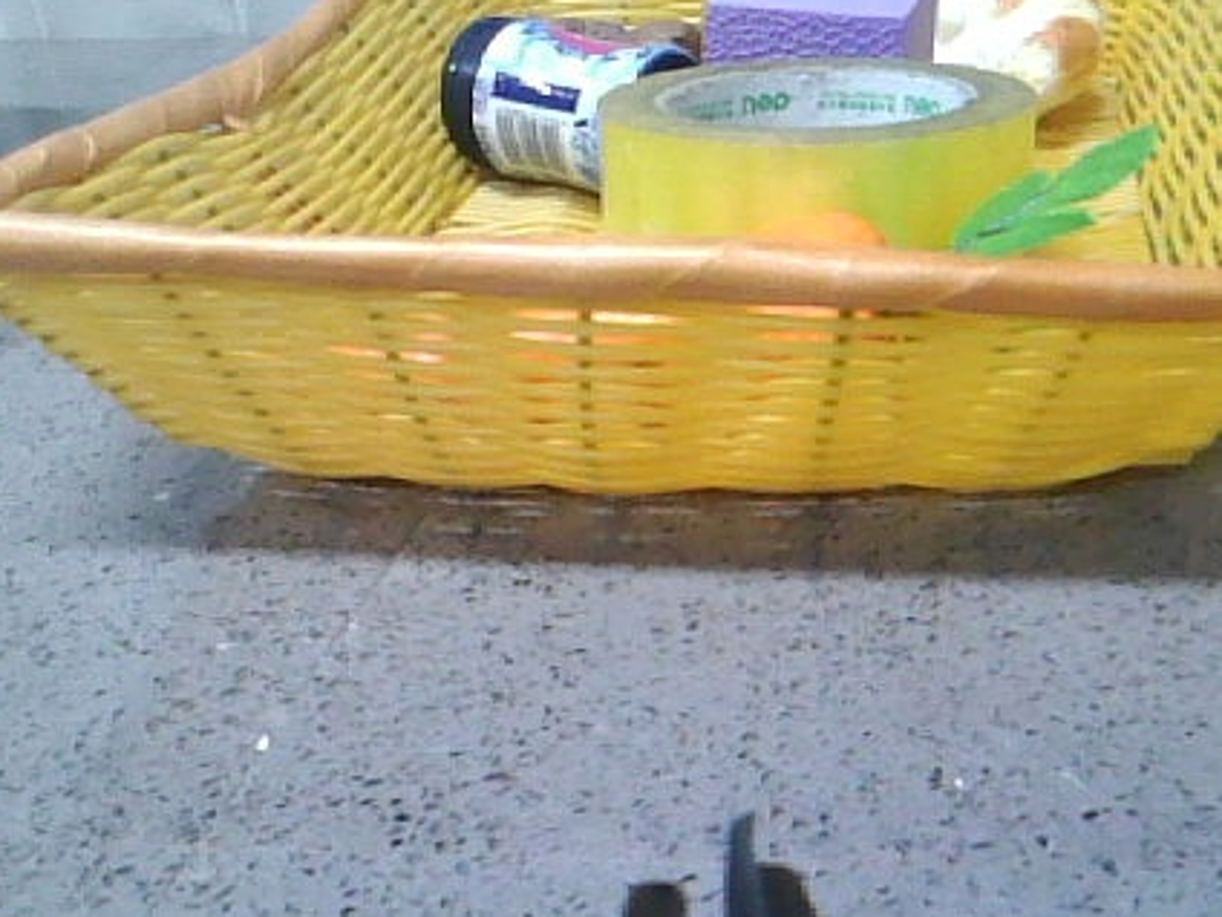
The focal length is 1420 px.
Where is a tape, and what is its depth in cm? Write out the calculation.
Location: (903, 142)
Endpoints: (602, 141), (1028, 159)
Size in pixels = √((1028 − 602)² + (159 − 141)²) = 426 px
True size ≈ 10.4 cm
Depth = focal length × true size / size in pixels = 1420 × 10.4 / 426 = 34.7 cm
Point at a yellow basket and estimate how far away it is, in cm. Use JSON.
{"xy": [260, 249], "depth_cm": 26.3}
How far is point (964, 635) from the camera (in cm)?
26.0
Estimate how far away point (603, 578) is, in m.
0.283
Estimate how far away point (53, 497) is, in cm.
32.1
